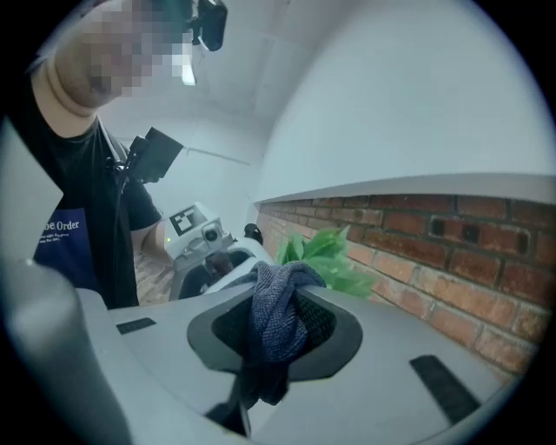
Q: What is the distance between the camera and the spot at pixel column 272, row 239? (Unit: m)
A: About 1.277 metres.
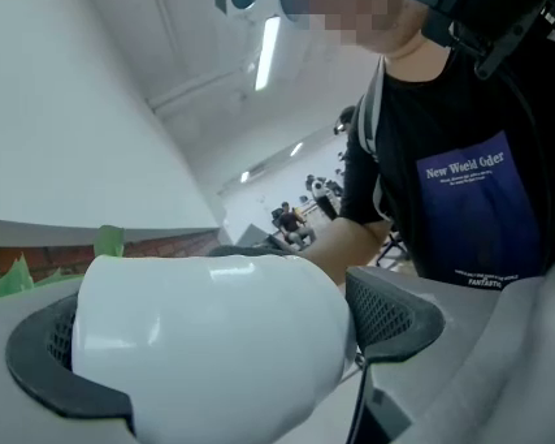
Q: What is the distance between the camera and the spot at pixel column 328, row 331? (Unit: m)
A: About 0.071 metres.
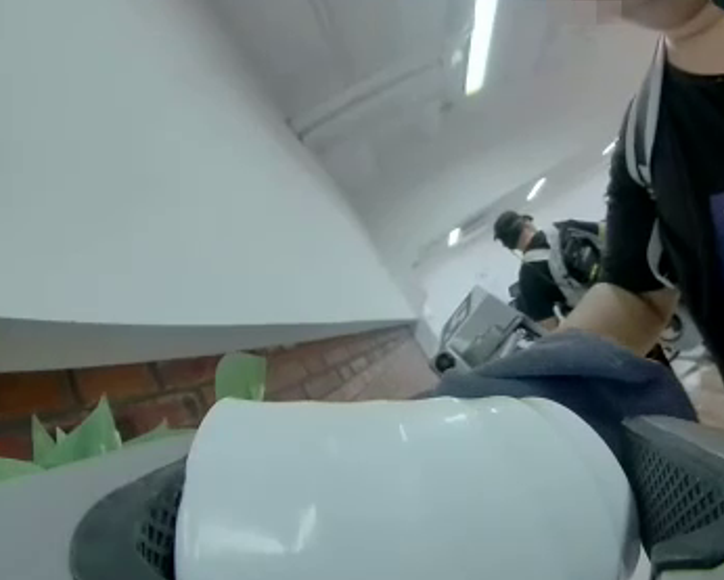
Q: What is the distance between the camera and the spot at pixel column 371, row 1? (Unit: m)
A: About 1.602 metres.
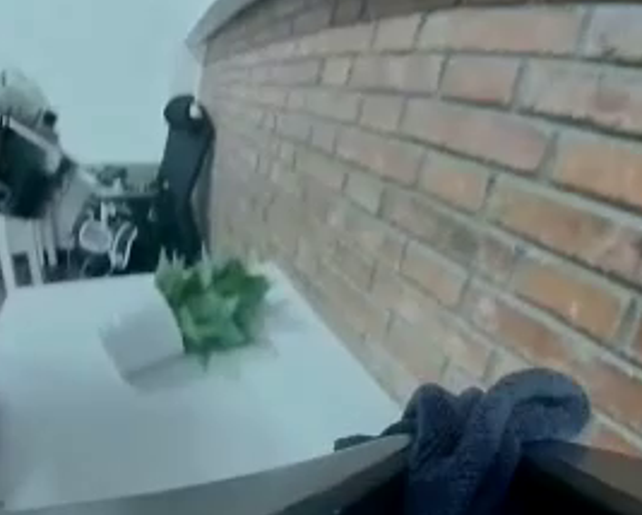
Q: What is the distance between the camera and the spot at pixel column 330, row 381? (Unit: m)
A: About 0.598 metres.
